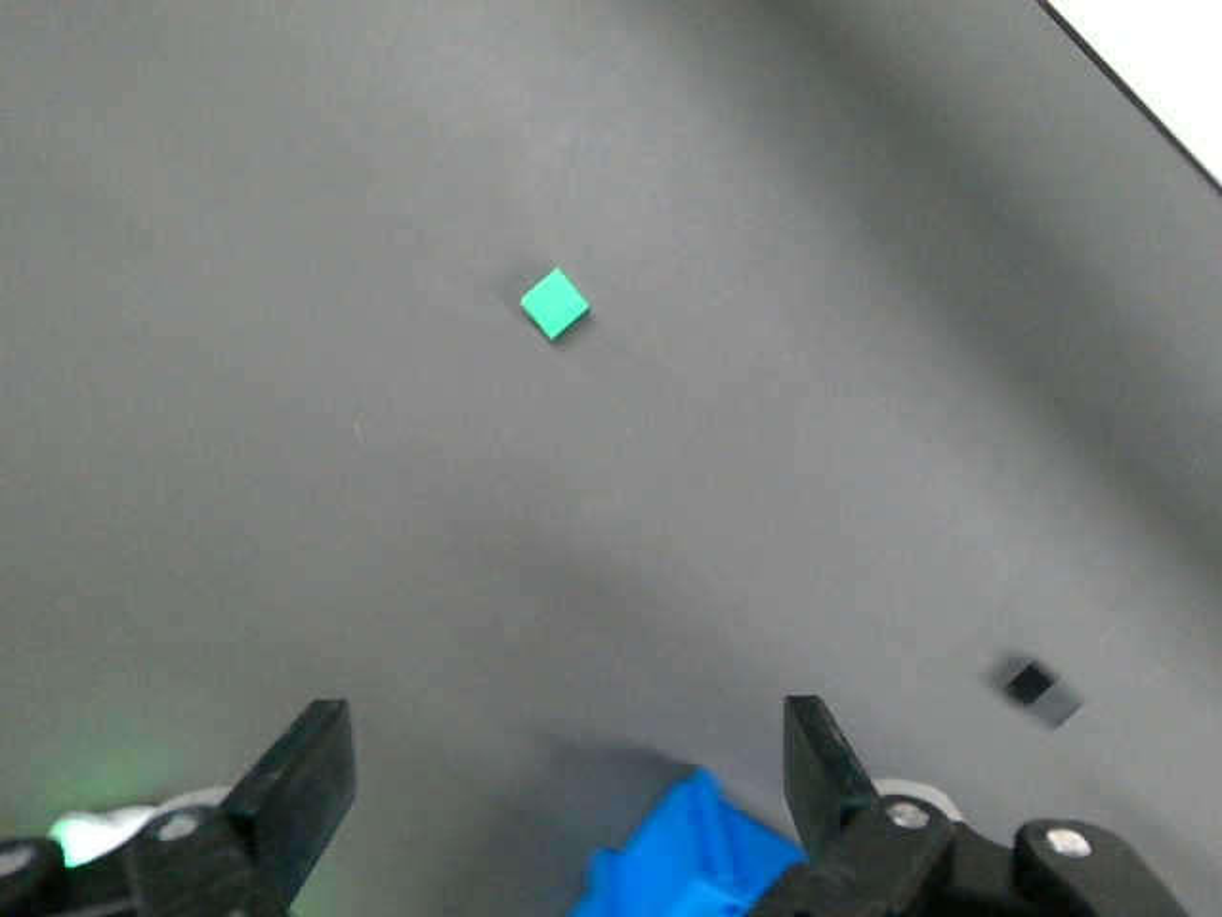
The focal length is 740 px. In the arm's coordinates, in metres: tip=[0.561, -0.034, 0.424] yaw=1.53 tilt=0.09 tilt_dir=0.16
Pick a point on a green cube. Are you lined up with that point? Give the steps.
Green cube: pixel (554, 302)
Where the gripper would land: (593, 449)
Gap right in the image ≈ -0.025 m
Gap up in the image ≈ 0.112 m
Image right, in the arm's axes = (cos(yaw), sin(yaw)) = (cos(1.53), sin(1.53)) = (0.041, 0.999)
Image up, in the arm's axes = (-sin(yaw), cos(yaw)) = (-0.999, 0.041)
Move = gap right × image right + gap up × image up = -0.025 × (0.041, 0.999) + 0.112 × (-0.999, 0.041) = (-0.113, -0.020) m
New position = tip + move = (0.561, -0.034) + (-0.113, -0.020) = (0.448, -0.054) m
Distance to move = √((-0.113)² + (-0.020)²) = 0.115 m
Lined up (within 0.02 m)? 0.115 ≥ 0.02, so no
